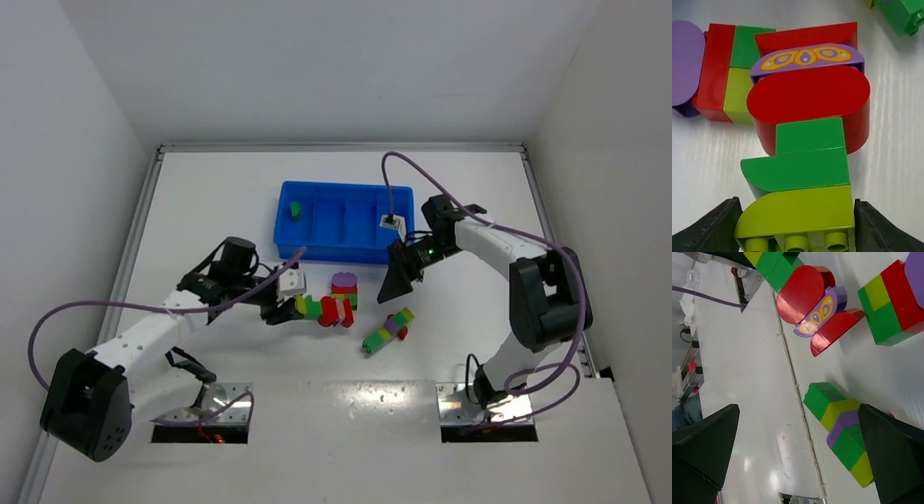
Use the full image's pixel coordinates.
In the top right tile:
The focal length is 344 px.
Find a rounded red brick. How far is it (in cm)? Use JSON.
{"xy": [809, 113], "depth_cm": 16.4}
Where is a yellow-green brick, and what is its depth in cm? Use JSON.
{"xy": [792, 221], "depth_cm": 13.1}
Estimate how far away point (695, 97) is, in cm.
23.5
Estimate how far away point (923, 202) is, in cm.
25.0
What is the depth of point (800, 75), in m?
0.178
